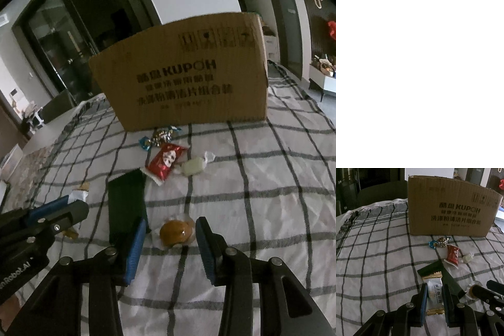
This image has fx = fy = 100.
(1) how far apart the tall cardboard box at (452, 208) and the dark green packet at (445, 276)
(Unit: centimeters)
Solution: Approx. 14.8 cm.
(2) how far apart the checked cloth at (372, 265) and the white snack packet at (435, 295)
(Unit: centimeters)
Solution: Approx. 16.1 cm.
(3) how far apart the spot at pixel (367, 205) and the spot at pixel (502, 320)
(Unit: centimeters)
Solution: Approx. 67.1 cm.
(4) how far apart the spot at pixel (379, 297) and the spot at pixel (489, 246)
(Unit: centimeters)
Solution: Approx. 30.7 cm.
